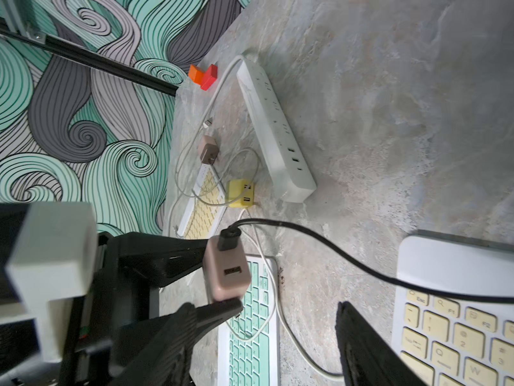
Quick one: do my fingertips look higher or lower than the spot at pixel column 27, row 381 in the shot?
Higher.

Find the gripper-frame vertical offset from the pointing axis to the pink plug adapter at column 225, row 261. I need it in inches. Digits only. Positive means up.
-1.3

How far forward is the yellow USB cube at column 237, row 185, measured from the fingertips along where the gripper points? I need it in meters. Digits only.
0.234

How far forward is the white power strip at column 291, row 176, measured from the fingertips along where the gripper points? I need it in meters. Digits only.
0.145

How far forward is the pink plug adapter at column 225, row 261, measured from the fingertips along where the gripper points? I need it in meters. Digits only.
0.065

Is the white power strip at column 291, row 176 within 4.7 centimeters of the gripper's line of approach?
Yes.

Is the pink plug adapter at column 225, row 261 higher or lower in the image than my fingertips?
Higher.

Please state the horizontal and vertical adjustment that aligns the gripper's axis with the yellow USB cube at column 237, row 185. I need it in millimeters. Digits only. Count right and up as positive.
(-38, -52)

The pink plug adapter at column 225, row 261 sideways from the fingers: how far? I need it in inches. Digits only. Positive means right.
-1.2

